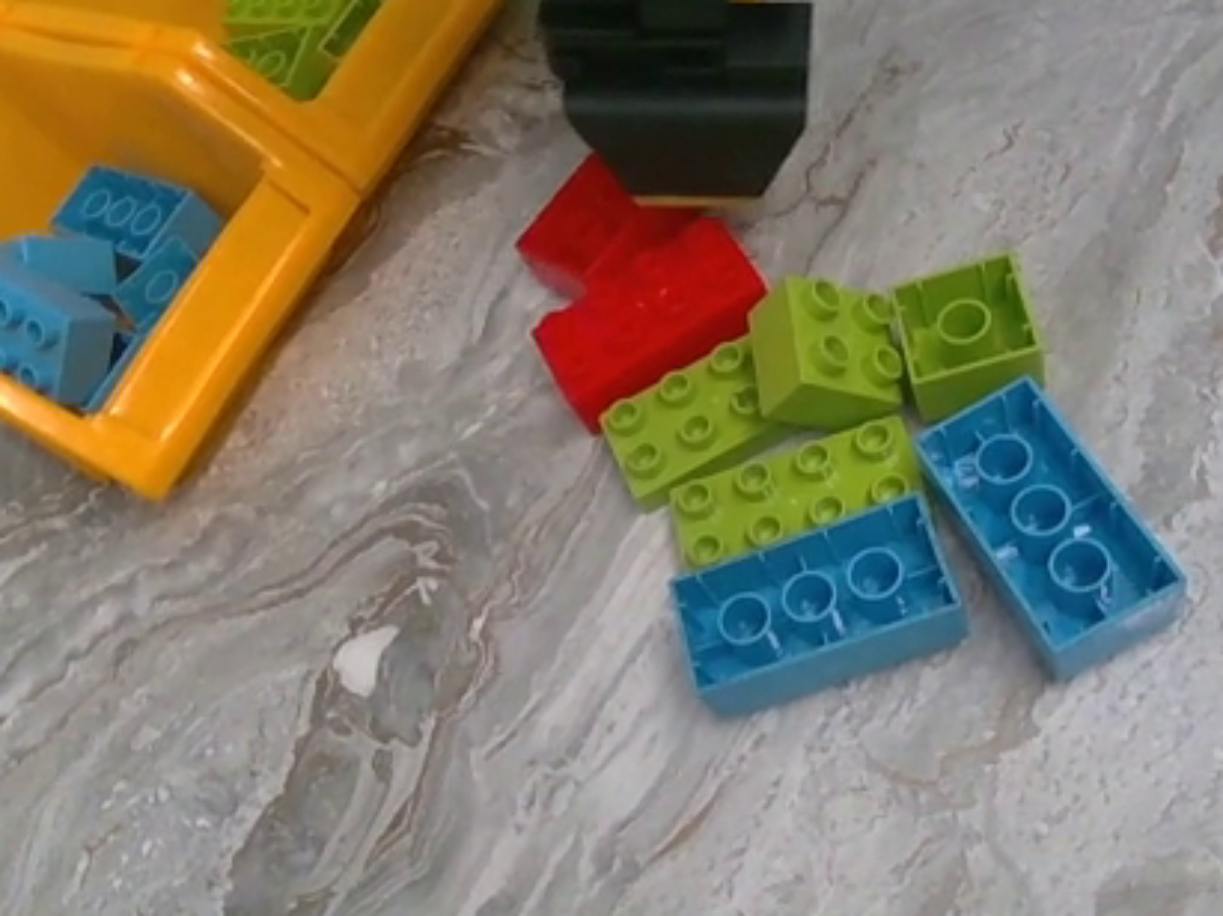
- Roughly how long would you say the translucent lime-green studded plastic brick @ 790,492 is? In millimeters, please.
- 63 mm
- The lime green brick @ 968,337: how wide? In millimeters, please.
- 31 mm
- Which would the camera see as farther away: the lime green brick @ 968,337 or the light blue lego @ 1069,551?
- The lime green brick
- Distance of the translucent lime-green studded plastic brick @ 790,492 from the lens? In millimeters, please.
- 299 mm
